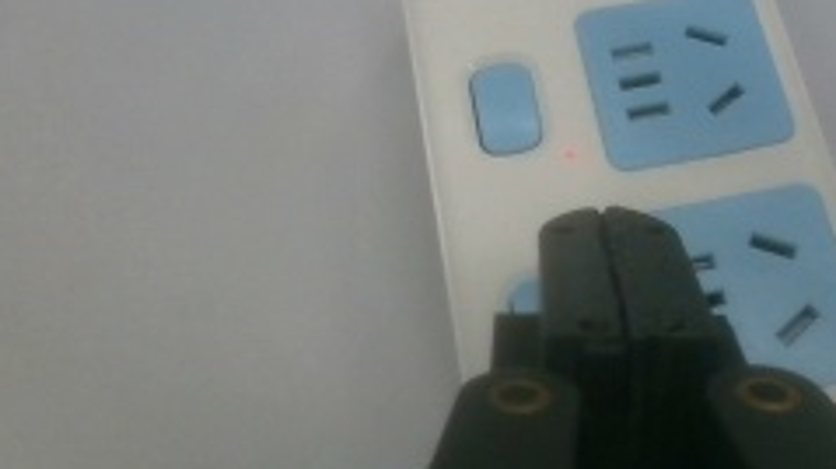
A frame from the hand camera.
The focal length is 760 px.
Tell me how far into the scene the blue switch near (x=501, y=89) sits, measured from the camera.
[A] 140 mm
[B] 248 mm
A
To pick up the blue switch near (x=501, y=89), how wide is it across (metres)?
0.011 m
